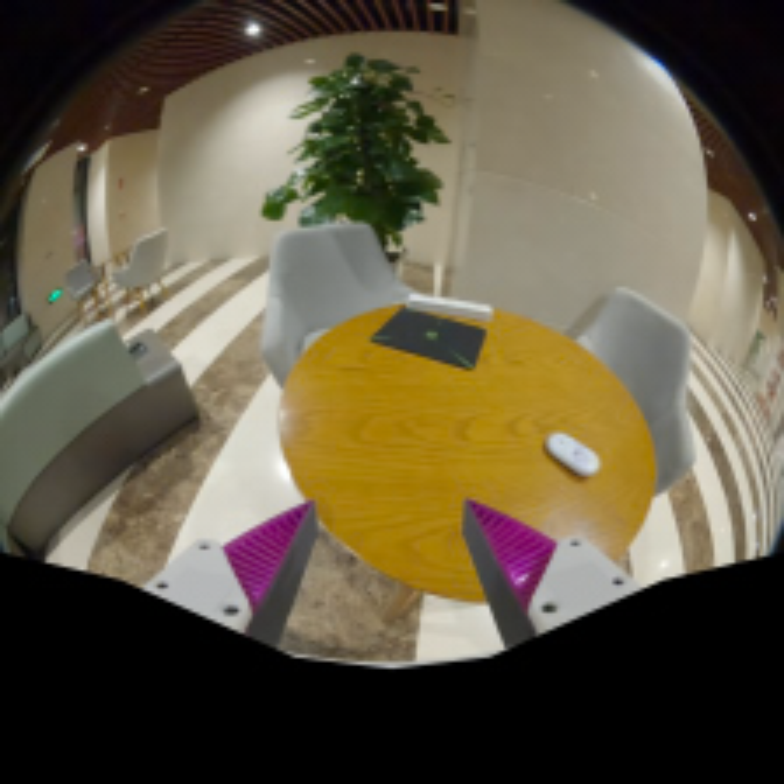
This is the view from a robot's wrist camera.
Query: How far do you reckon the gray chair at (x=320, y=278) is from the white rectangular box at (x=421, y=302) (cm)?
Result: Approximately 64.8 centimeters.
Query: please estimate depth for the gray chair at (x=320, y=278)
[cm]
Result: Approximately 127.2 centimeters.
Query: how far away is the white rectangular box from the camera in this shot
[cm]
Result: Approximately 83.2 centimeters.
